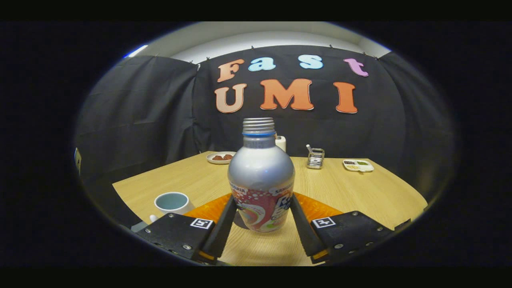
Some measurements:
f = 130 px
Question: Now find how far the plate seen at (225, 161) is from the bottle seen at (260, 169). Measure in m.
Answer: About 0.645m apart.

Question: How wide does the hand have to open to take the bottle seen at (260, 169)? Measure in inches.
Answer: Close to 2.4in.

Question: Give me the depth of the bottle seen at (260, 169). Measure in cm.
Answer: 10.2cm or so.

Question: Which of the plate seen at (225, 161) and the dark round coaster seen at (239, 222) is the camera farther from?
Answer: The plate, I'd say.

